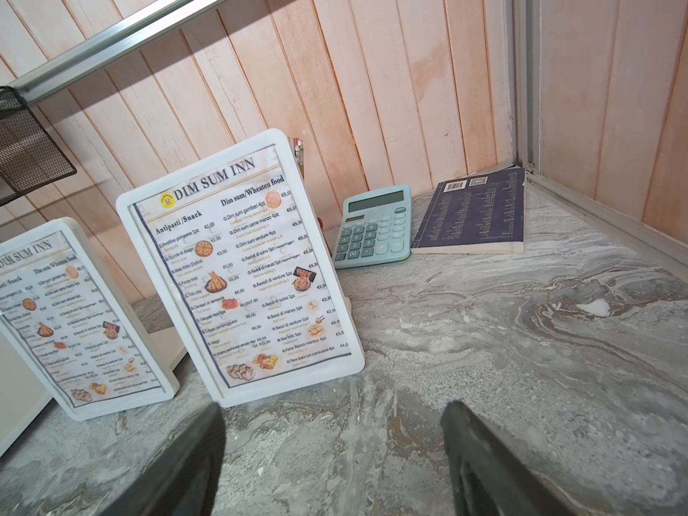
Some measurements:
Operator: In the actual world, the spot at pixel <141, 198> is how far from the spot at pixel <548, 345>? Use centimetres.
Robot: approx 37.5 centimetres
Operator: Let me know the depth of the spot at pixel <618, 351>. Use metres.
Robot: Around 0.225 metres.
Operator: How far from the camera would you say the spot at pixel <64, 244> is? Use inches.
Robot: Approximately 11.2 inches.
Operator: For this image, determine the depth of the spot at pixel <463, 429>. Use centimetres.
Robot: Roughly 7.8 centimetres from the viewpoint.
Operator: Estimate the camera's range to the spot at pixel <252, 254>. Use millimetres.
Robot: Maybe 274 millimetres.
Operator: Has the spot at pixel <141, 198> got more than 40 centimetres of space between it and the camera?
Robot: Nope
